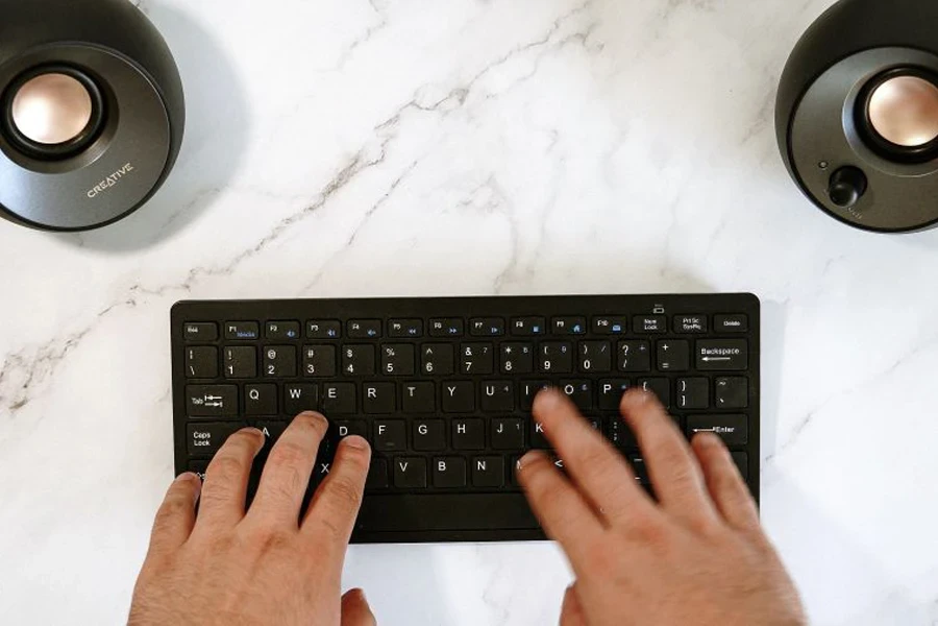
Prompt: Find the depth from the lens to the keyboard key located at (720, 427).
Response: Looks like 62.0 cm.

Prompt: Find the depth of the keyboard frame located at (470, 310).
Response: Looks like 61.8 cm.

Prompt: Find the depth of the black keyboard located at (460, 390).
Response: Looks like 62.0 cm.

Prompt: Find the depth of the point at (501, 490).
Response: Looks like 62.3 cm.

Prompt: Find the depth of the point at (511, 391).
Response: Looks like 62.1 cm.

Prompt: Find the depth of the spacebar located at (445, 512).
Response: Looks like 62.2 cm.

